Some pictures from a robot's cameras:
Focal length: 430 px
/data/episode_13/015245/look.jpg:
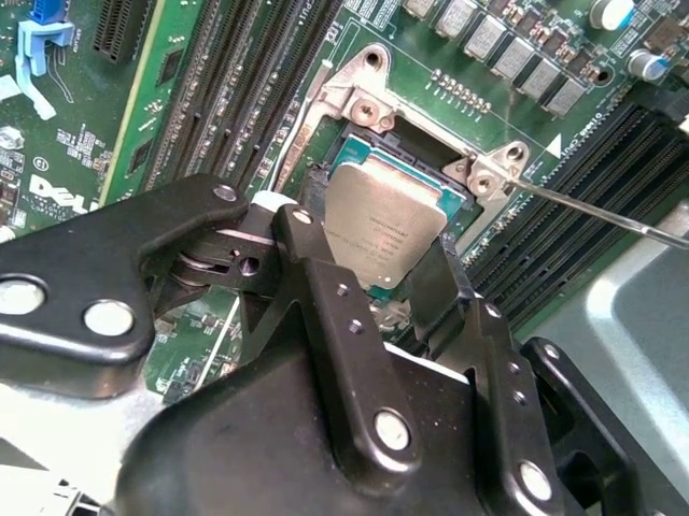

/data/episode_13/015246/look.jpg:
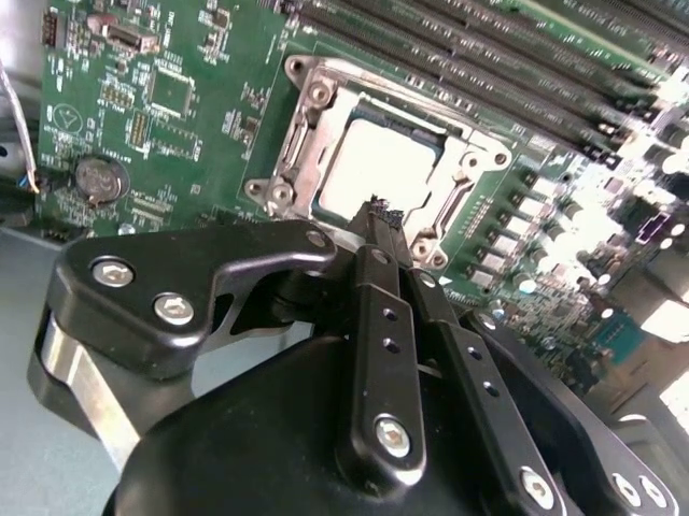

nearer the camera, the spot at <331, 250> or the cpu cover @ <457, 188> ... the spot at <331, 250>
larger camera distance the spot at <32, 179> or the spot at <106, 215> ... the spot at <106, 215>
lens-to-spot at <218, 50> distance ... 6.6 inches
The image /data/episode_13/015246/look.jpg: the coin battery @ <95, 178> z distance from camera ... 7.4 inches
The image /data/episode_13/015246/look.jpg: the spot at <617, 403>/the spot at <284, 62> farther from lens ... the spot at <617, 403>
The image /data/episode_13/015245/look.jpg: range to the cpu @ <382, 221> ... 5.8 inches
